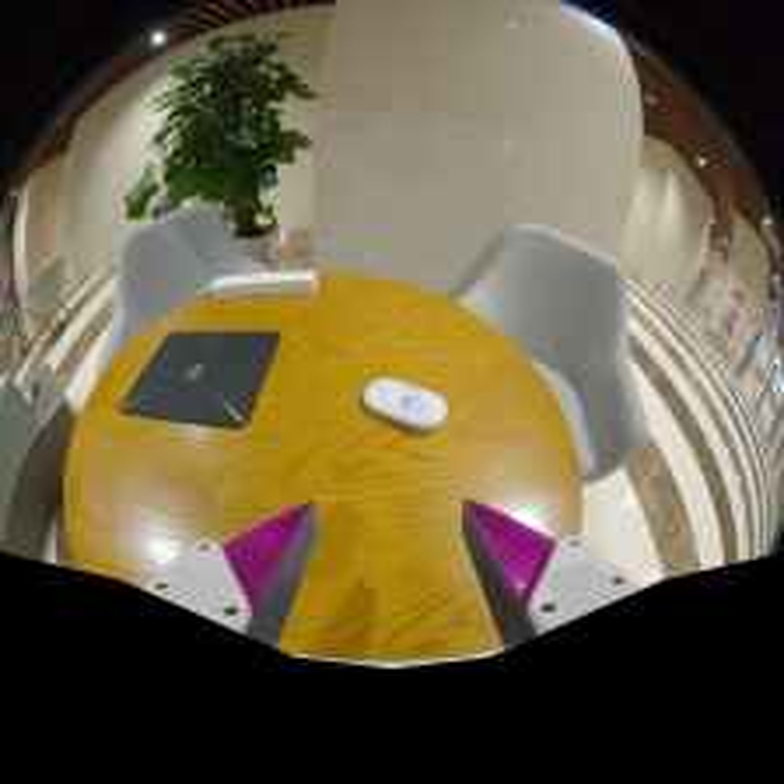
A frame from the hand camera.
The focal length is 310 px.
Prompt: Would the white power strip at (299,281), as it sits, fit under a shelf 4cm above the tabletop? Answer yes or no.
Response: Yes.

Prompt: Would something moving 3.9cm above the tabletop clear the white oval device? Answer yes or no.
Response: Yes.

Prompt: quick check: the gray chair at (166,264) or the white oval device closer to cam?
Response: The white oval device is nearer the lens.

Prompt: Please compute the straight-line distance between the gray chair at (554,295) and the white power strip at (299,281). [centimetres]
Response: My estimate is 85.2cm.

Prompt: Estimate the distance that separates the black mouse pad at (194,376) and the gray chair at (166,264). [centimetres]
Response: 85.9cm

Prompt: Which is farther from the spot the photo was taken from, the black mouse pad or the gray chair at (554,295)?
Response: I think the gray chair.

